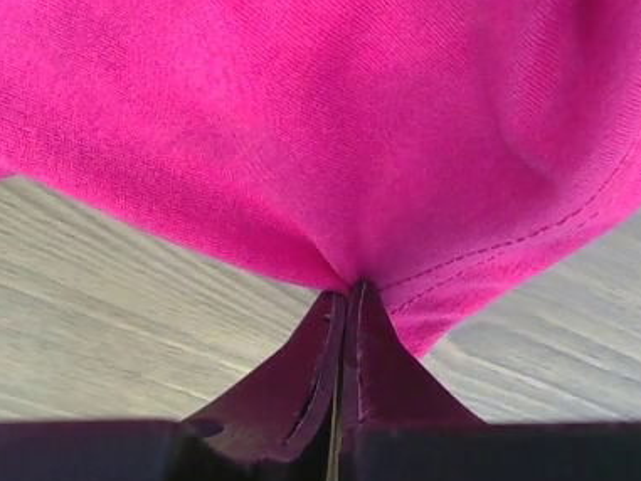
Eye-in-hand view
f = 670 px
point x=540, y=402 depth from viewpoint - 18.1 centimetres
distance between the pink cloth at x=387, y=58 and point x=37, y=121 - 6.4 centimetres
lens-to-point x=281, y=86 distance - 11.5 centimetres
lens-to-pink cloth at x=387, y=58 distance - 11.1 centimetres
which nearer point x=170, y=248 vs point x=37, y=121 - point x=37, y=121
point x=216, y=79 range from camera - 11.5 centimetres
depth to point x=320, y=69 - 11.3 centimetres
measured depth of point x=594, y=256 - 13.8 centimetres
